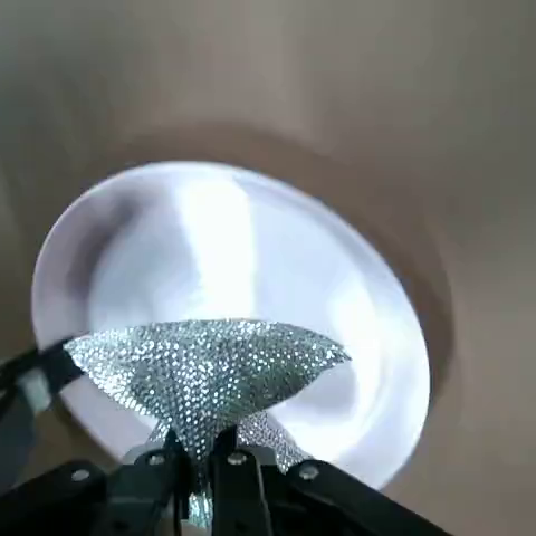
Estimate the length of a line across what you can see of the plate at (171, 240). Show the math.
True size ~ 18.1 cm
Edges: (58, 220), (429, 377)
Size in the image = sqrt((429 - 58)**2 + (377 - 220)**2) = 403 px
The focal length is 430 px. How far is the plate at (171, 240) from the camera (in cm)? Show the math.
Distance = focal length * true size / size in the image = 430 * 18.1 / 403 = 19.3 cm
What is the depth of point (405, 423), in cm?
20.0
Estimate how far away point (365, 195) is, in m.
0.166
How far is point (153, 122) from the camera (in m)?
0.181
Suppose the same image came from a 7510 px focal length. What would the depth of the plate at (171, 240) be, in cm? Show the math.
Distance = focal length * true size / size in the image = 7510 * 18.1 / 403 = 337.3 cm
